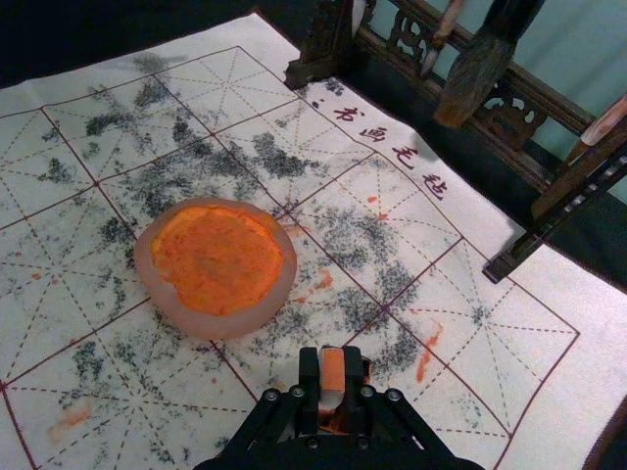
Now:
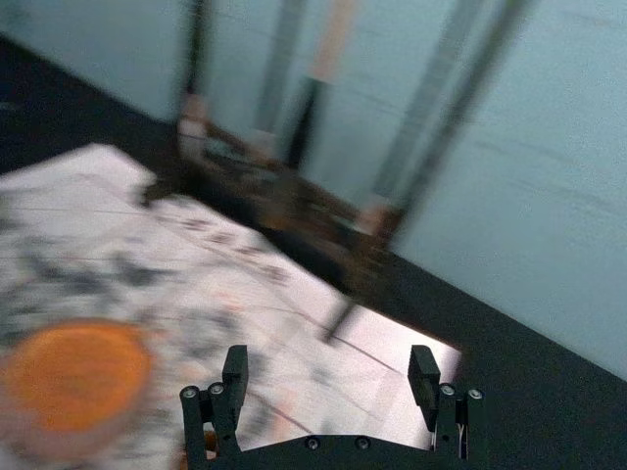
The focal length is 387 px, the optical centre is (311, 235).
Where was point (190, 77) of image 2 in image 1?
out of view
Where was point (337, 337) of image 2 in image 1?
[506, 274]
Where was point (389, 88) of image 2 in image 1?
out of view
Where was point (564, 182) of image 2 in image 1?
out of view
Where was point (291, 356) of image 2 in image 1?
[444, 285]
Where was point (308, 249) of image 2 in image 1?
[478, 160]
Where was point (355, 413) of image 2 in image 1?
[516, 370]
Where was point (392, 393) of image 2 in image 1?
[569, 358]
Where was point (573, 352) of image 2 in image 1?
out of view
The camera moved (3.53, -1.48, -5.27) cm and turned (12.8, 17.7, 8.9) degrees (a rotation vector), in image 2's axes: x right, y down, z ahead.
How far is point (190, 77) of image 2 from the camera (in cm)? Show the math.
In image 1: out of view, so can't triangulate
Depth by eye ≈ 35.0 cm
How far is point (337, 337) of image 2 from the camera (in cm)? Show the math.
In image 1: (506, 274)
Lens distortion: small
Without the rotation = (506, 274) rotated by (-12.8, -17.7, -8.9) degrees = (387, 336)
Disparity in x = 387 - 337 = 50 px
Pixels from centre = 387 - 311 = 76 px
Depth = (focal length * move right - pixels from centre * move ahead) / disparity = (387 * 3.53 - 76 * (-5.27)) / 50 = (1366.11 - (-400.52)) / 50 = 1766.63 / 50 = 35.3 cm
